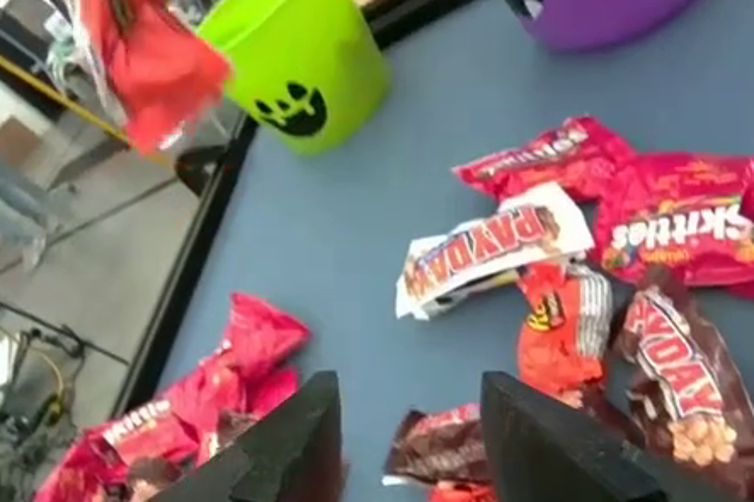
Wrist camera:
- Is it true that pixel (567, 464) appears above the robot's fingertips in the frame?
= no
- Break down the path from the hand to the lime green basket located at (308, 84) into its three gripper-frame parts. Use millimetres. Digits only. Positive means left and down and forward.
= 52, -74, 349
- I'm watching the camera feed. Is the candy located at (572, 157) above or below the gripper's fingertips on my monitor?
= above
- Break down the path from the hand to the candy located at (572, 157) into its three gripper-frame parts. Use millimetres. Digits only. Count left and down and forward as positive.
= -96, -33, 193
